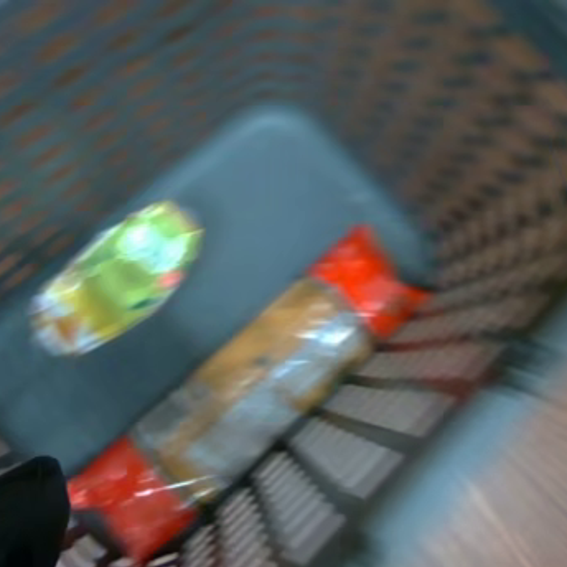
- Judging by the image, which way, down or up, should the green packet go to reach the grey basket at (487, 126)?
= up
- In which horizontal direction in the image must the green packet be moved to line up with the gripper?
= right
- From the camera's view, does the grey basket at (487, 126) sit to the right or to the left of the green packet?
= right
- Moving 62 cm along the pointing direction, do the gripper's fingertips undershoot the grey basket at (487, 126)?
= no
